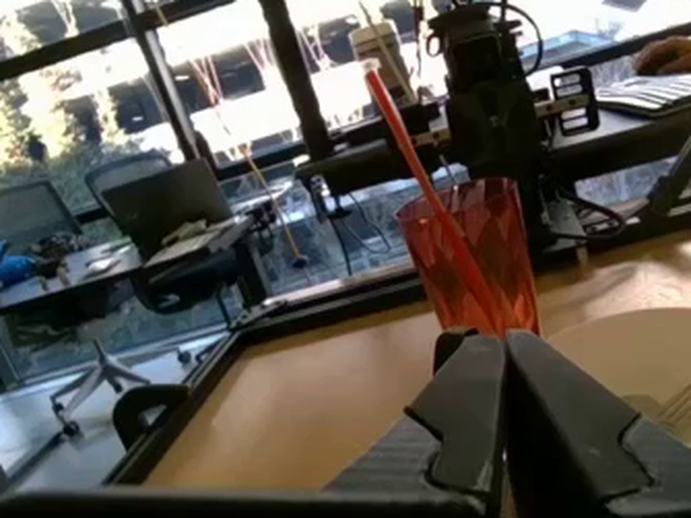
Question: Seen from the camera, which is farther off, point (512, 230) or point (174, 232)?
Answer: point (174, 232)

Question: I want to know how far point (176, 246) is from the camera. [m] Leave out the unit.
Answer: 2.78

Question: Point (683, 384) nearer to the lens than point (599, 7)?
Answer: yes

Question: Tell me the distance from the camera to point (483, 300). [m] Leave out the unit.
Answer: 0.50

Question: Determine the distance from point (174, 232) to point (176, 246). [m] Leave out the unit.
Answer: 0.21

Question: Less than 0.039 m from the camera: is that where point (619, 438) is?
Answer: no

